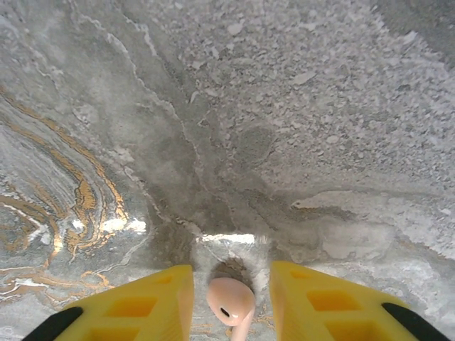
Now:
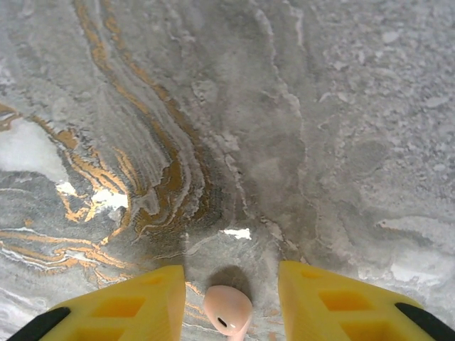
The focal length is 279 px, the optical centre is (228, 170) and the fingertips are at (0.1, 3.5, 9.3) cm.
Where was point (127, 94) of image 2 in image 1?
[22, 131]
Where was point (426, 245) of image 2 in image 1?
[350, 218]
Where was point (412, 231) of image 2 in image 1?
[330, 207]
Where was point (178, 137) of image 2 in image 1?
[77, 160]
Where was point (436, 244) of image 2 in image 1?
[360, 216]
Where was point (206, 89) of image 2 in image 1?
[87, 113]
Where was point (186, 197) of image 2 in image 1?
[102, 212]
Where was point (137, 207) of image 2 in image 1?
[63, 229]
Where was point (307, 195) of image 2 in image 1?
[212, 190]
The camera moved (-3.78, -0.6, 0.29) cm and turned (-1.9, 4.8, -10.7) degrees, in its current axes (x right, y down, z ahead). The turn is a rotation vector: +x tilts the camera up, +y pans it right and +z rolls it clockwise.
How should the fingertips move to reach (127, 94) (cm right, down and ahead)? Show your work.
In image 1: (22, 131)
Lens distortion: small
With the camera's turn undone = (22, 131) rotated by (1.9, -4.8, 10.7) degrees = (-5, 76)
Disparity in x = -5 − 127 = -132 px
Pixels from centre = -5 − 228 = -233 px
Depth = (focal length × move right − pixels from centre × move ahead) ÷ disparity = (279 × (-3.78) − (-233) × 0.29) ÷ (-132) = (-1054.62 − (-67.57)) ÷ (-132) = -987.05 ÷ (-132) = 7.5 cm
Right of the camera = (x − centre x) × depth ÷ focal length = (127 − 228) × 7.5 ÷ 279 = -2.7 cm
Down from the camera = (y − centre y) × depth ÷ focal length = (94 − 170) × 7.5 ÷ 279 = -2.0 cm
From the fingertips = (right, down, depth) − fingertips = (-2.7, -2.0, 7.5) − (0.1, 3.5, 9.3) = (-2.8, -5.5, -1.8) cm
Would the fingertips close on that exact spot? no
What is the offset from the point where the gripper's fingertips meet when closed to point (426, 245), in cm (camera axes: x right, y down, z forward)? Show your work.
In image 1: (350, 218)
Lens distortion: small
With the camera's turn undone = (350, 218) rotated by (1.9, -4.8, 10.7) degrees = (313, 226)
Disparity in x = 313 − 426 = -113 px
Pixels from centre = 313 − 228 = 85 px
Depth = (focal length × move right − pixels from centre × move ahead) ÷ disparity = (279 × (-3.78) − 85 × 0.29) ÷ (-113) = (-1054.62 − 24.65) ÷ (-113) = -1079.27 ÷ (-113) = 9.6 cm
Right of the camera = (x − centre x) × depth ÷ focal length = (426 − 228) × 9.6 ÷ 279 = 6.8 cm
Down from the camera = (y − centre y) × depth ÷ focal length = (245 − 170) × 9.6 ÷ 279 = 2.6 cm
From the fingertips = (right, down, depth) − fingertips = (6.8, 2.6, 9.6) − (0.1, 3.5, 9.3) = (6.7, -0.9, 0.3) cm
Would the fingertips close on that exact spot? no
